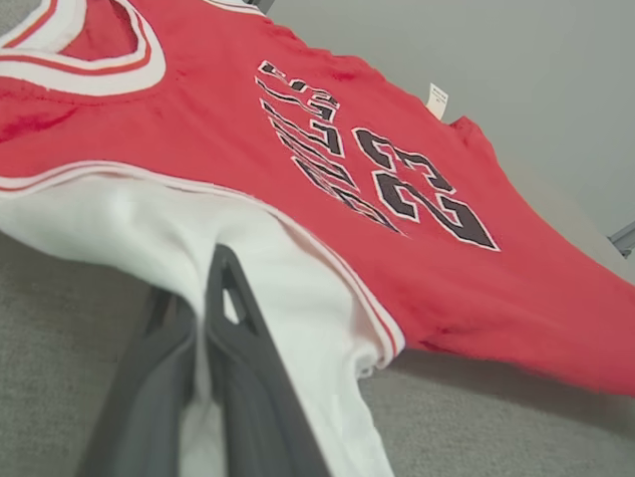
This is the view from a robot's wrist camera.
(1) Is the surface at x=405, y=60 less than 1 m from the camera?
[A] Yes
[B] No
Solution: [A] Yes
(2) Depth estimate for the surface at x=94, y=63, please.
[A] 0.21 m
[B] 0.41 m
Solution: [A] 0.21 m
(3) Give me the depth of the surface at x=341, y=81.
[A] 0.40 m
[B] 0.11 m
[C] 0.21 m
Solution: [A] 0.40 m
